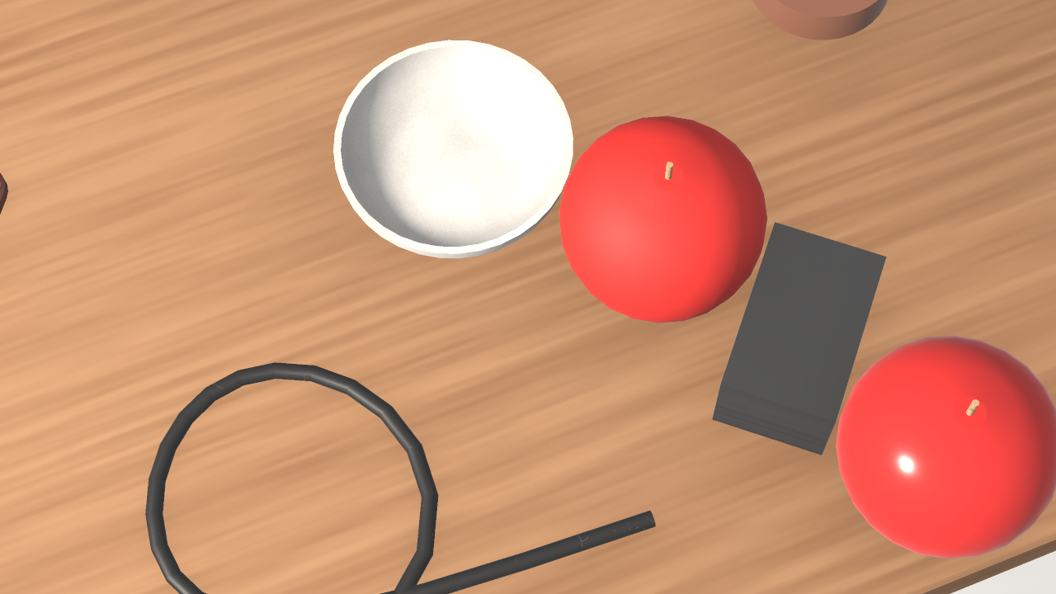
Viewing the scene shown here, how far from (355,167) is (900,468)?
0.256 meters

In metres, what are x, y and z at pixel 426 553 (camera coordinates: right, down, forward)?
(-0.039, 0.099, 0.737)

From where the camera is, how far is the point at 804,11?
81.5cm

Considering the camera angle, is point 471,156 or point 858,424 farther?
point 471,156

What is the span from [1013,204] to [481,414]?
0.786 feet

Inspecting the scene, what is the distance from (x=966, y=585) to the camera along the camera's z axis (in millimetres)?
761

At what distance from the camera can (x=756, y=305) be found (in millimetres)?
739

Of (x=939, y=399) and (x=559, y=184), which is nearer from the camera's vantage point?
(x=939, y=399)

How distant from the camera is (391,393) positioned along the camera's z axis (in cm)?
77.0

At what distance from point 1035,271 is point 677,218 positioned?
0.554 feet

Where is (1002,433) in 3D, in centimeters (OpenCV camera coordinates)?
(16.9, 4.9, 68.2)

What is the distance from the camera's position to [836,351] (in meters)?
0.732

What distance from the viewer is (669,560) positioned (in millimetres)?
742

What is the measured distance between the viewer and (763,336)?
2.409ft

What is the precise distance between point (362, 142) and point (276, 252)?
2.29 inches

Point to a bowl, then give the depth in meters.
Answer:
(453, 148), 0.808 meters

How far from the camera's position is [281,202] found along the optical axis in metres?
0.803

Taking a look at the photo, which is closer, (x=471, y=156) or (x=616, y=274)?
(x=616, y=274)
